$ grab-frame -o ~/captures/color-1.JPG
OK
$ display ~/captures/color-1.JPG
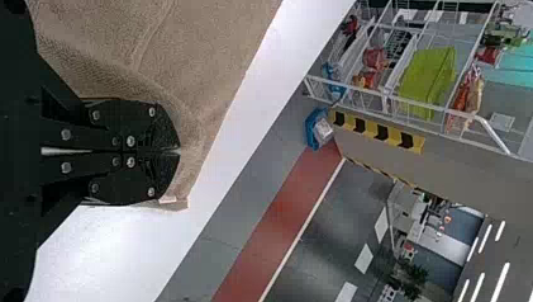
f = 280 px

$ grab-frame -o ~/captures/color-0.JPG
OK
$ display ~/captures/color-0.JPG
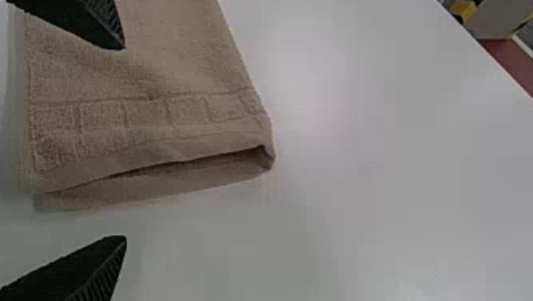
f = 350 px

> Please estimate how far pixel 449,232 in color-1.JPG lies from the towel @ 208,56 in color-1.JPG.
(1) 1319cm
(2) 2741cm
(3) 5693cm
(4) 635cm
1
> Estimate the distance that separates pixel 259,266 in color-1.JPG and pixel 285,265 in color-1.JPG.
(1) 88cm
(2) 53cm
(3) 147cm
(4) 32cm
2
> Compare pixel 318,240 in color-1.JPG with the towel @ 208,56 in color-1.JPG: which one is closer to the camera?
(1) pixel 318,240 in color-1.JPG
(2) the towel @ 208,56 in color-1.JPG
2
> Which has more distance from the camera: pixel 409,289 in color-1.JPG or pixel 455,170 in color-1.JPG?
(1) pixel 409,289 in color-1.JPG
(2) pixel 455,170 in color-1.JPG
1
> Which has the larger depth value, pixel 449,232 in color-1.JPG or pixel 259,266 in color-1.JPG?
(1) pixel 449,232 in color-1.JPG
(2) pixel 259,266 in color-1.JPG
1
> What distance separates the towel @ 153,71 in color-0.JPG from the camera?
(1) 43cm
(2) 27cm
2
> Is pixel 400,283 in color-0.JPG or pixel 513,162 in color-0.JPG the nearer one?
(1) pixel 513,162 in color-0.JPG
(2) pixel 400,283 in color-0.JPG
2
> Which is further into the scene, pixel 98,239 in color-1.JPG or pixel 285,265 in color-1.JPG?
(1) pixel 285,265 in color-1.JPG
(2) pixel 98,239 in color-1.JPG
1
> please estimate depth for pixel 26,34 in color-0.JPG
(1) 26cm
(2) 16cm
1
